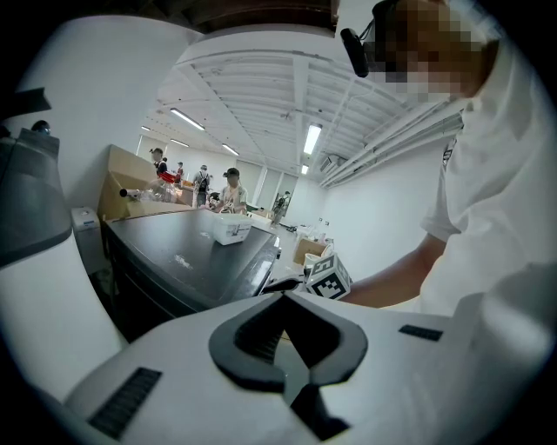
the machine at 188,243 observed depth (feet) = 1
the spot at 389,221 observed depth (feet) = 5
the spot at 355,187 observed depth (feet) = 9
the spot at 336,222 observed depth (feet) = 11
